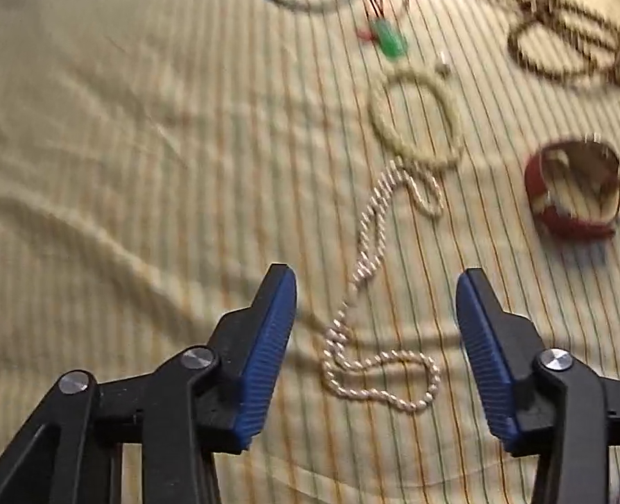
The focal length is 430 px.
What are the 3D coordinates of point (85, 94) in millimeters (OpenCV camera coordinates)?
(-139, -86, 220)

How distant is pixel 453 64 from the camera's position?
22.9cm

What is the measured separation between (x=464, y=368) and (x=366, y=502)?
0.253ft

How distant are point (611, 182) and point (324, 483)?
0.707 ft

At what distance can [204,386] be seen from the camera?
3.09 inches

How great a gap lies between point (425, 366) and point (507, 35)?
0.21m

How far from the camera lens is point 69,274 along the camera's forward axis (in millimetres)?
192

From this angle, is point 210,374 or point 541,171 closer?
point 210,374

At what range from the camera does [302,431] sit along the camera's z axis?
17.7 centimetres

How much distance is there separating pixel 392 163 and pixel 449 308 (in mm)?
78

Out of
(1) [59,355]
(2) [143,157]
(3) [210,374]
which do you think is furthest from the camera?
(2) [143,157]

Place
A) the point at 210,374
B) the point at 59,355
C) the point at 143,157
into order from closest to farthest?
the point at 210,374
the point at 59,355
the point at 143,157

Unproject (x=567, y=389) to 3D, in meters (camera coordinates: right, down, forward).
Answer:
(0.045, 0.028, 0.065)

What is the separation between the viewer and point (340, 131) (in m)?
0.22

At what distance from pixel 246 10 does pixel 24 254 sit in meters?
0.20

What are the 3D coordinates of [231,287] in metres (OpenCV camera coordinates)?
(-0.036, 0.017, 0.194)

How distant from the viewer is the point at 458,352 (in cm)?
18.6

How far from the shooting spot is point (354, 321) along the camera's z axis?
190 millimetres

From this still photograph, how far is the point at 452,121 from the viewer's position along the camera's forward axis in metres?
0.22

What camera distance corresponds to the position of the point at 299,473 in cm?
17.1

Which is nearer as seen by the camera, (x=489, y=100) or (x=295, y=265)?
(x=295, y=265)

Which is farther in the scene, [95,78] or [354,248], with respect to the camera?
[95,78]

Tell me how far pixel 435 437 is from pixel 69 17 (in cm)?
33.7
